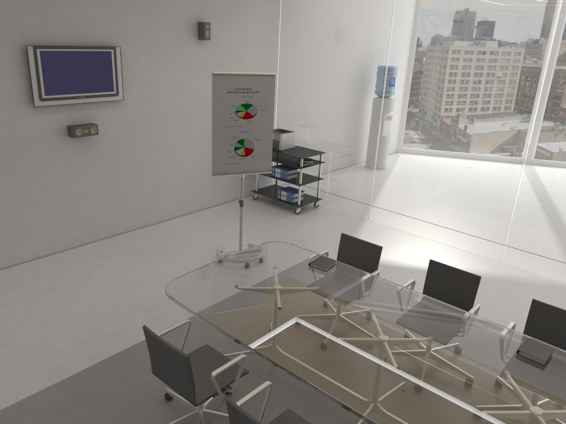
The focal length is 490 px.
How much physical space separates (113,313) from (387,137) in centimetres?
409

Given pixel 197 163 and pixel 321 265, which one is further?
pixel 197 163

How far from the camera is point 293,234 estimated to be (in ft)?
21.1

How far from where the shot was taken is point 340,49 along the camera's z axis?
6.72 metres

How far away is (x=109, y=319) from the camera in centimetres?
440

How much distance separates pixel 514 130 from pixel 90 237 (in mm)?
5058

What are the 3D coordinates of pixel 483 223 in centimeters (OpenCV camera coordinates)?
(244, 14, 597)

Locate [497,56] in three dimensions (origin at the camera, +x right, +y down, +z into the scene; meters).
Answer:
(2.38, -1.73, 5.43)

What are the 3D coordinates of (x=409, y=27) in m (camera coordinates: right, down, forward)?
(1.55, -2.27, 6.01)

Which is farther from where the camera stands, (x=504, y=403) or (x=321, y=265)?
(x=321, y=265)

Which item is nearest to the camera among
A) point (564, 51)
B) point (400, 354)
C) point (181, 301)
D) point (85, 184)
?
point (400, 354)

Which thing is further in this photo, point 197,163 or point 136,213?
point 197,163

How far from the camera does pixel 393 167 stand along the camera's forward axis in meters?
6.60

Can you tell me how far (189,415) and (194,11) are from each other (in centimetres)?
485

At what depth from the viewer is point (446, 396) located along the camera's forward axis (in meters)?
2.61

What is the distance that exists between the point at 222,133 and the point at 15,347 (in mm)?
2670

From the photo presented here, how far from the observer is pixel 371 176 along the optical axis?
686 centimetres

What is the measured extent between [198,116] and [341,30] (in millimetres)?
2257

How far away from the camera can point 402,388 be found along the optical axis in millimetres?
2646

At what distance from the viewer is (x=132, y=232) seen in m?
6.25

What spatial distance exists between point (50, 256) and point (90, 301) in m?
1.18

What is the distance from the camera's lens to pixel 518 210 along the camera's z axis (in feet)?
18.6

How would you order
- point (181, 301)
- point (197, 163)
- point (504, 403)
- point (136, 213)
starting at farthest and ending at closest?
point (197, 163)
point (136, 213)
point (181, 301)
point (504, 403)
